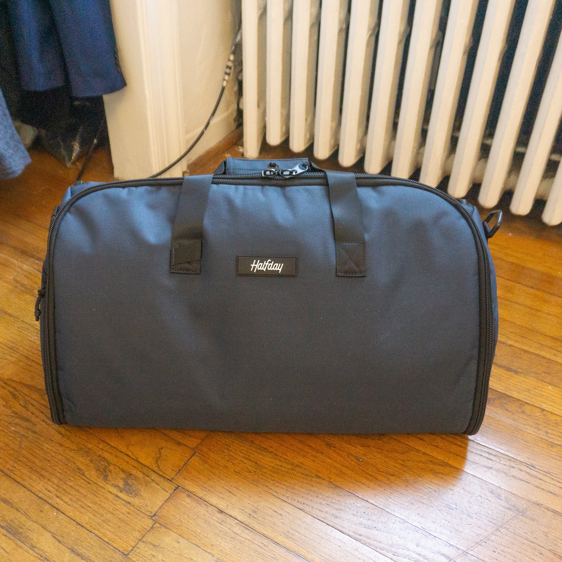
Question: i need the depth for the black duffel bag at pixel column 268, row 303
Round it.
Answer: Its depth is about 107 cm.

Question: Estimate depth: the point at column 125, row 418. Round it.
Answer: Its depth is about 112 cm.

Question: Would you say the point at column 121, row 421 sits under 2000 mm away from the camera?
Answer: yep

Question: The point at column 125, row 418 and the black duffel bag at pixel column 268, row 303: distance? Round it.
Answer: Approximately 24 cm.

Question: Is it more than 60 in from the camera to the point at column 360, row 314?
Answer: nope

